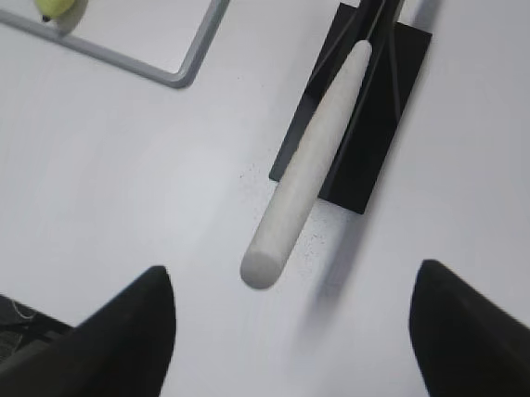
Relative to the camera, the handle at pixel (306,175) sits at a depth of 20 centimetres.
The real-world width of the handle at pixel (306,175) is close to 2 centimetres.
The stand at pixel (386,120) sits 35 centimetres from the camera.
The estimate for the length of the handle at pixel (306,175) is 13 centimetres.
